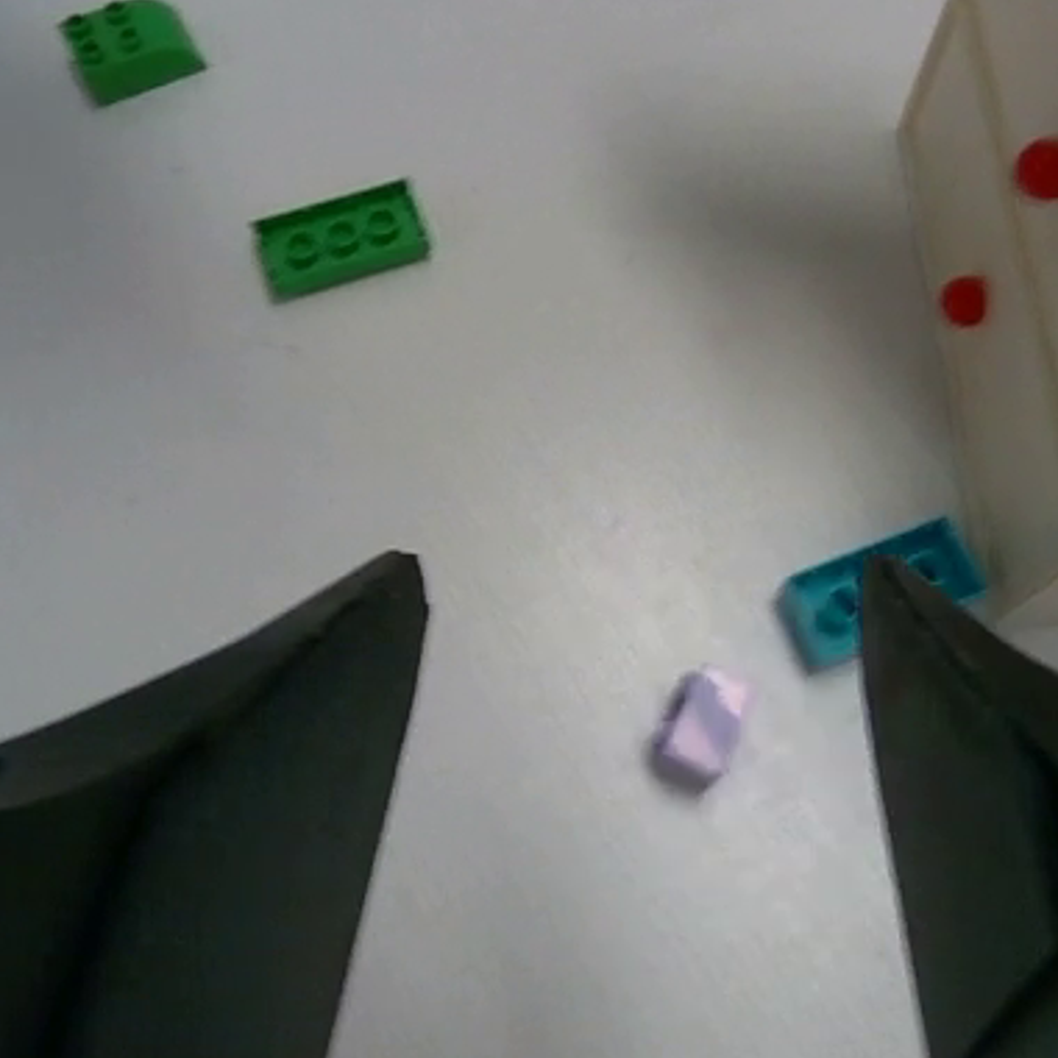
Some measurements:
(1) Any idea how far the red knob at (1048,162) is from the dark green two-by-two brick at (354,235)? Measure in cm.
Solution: ~25.8 centimeters.
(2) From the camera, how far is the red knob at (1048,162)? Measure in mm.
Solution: ~321 millimeters.
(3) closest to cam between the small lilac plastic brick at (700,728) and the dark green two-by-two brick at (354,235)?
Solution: The small lilac plastic brick.
